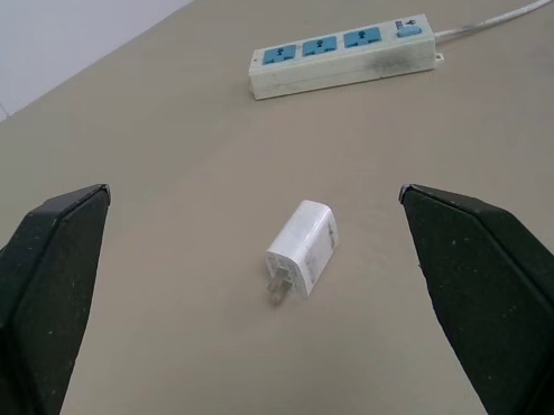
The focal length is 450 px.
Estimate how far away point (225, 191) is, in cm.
36.0
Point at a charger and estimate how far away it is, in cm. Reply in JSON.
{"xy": [302, 250], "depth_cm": 24.3}
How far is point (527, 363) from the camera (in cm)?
6.3
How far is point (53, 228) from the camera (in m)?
0.074
